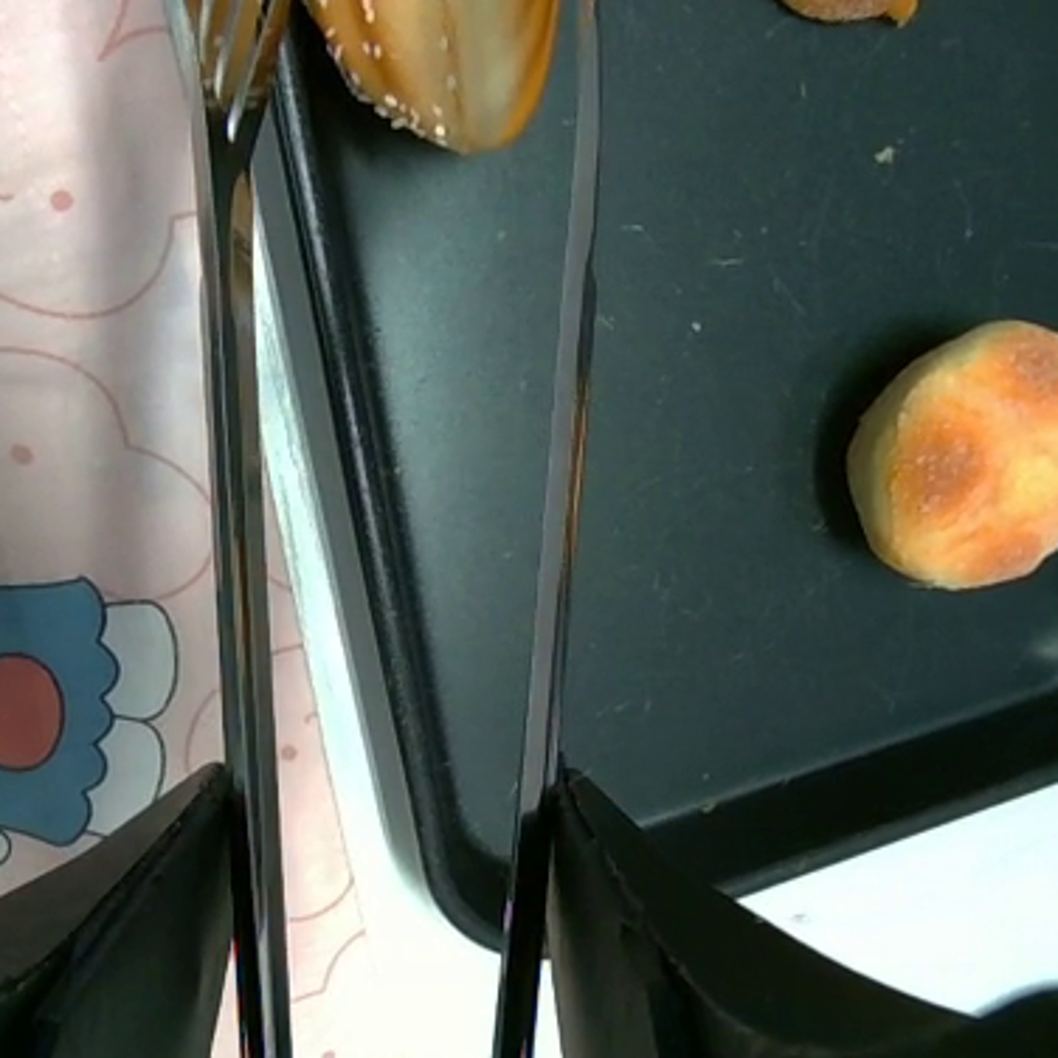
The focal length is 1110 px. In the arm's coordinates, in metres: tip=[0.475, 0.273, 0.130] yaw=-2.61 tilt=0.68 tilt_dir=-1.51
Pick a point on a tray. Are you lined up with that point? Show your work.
Tray: at (747, 310)
Where the gripper would land, going straight down: (244, 607)
Offset right in the picture ≈ 0.122 m
Offset up in the picture ≈ 0.065 m
Picture right, in the arm's axes = (cos(yaw), sin(yaw)) = (cos(-2.61), sin(-2.61)) = (-0.862, -0.507)
Picture up, in the arm's axes = (-sin(yaw), cos(yaw)) = (0.507, -0.862)
Move = offset right × picture right + offset up × picture up = 0.122 × (-0.862, -0.507) + 0.065 × (0.507, -0.862) = (-0.072, -0.118) m
New position = tip + move = (0.475, 0.273) + (-0.072, -0.118) = (0.403, 0.155) m
Distance to move = √((-0.072)² + (-0.118)²) = 0.138 m
Lined up (within 0.02 m)? 0.138 ≥ 0.02, so no
